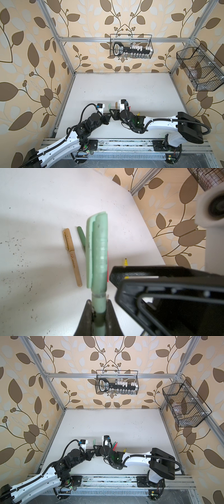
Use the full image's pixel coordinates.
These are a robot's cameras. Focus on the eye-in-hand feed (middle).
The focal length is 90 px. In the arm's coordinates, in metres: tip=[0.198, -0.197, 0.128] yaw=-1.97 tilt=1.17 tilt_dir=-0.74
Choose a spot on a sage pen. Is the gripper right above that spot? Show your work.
Sage pen: pixel (98, 297)
Going straight down, the gripper lands at: (60, 310)
Offset right in the picture ~ -0.011 m (measured parallel to the ground, though from here the point appears right of the landing spot)
Offset up in the picture ~ 0.003 m
Picture right, in the arm's axes = (cos(yaw), sin(yaw)) = (cos(-1.97), sin(-1.97)) = (-0.389, -0.921)
Picture up, in the arm's axes = (-sin(yaw), cos(yaw)) = (0.921, -0.389)
Move = offset right * picture right + offset up * picture up = -0.011 * (-0.389, -0.921) + 0.003 * (0.921, -0.389) = (0.007, 0.009) m
Target = tip + move = (0.198, -0.197) + (0.007, 0.009) = (0.205, -0.188) m
Distance to move = sqrt(0.007**2 + 0.009**2) = 0.011 m
Lined up (within 0.02 m)? 0.011 < 0.02, so yes
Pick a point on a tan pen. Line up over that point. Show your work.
Tan pen: pixel (73, 258)
Going straight down, the gripper lands at: (60, 310)
Offset right in the picture ~ 0.002 m
Offset up in the picture ~ 0.098 m
Picture right, in the arm's axes = (cos(yaw), sin(yaw)) = (cos(-1.97), sin(-1.97)) = (-0.389, -0.921)
Picture up, in the arm's axes = (-sin(yaw), cos(yaw)) = (0.921, -0.389)
Move = offset right * picture right + offset up * picture up = 0.002 * (-0.389, -0.921) + 0.098 * (0.921, -0.389) = (0.089, -0.040) m
Target = tip + move = (0.198, -0.197) + (0.089, -0.040) = (0.287, -0.237) m
Distance to move = sqrt(0.089**2 + (-0.040)**2) = 0.098 m
Lined up to begin with (within 0.02 m)? 0.098 >= 0.02, so no
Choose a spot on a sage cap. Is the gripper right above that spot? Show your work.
Sage cap: pixel (97, 249)
Going straight down, the gripper lands at: (60, 310)
Offset right in the picture ~ -0.026 m (measured parallel to the ground, though from here the point appears right of the landing spot)
Offset up in the picture ~ 0.034 m
Picture right, in the arm's axes = (cos(yaw), sin(yaw)) = (cos(-1.97), sin(-1.97)) = (-0.389, -0.921)
Picture up, in the arm's axes = (-sin(yaw), cos(yaw)) = (0.921, -0.389)
Move = offset right * picture right + offset up * picture up = -0.026 * (-0.389, -0.921) + 0.034 * (0.921, -0.389) = (0.041, 0.011) m
Target = tip + move = (0.198, -0.197) + (0.041, 0.011) = (0.239, -0.186) m
Distance to move = sqrt(0.041**2 + 0.011**2) = 0.042 m
Lined up (within 0.02 m)? 0.042 >= 0.02, so no
